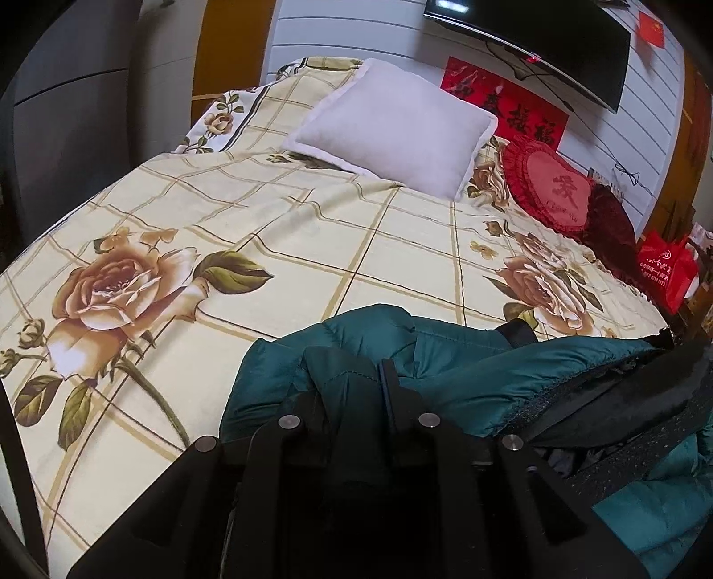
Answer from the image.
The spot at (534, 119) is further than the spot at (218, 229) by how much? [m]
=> 0.390
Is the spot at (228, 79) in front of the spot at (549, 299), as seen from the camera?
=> no
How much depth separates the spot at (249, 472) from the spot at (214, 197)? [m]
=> 0.261
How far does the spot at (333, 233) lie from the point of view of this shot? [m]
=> 0.301
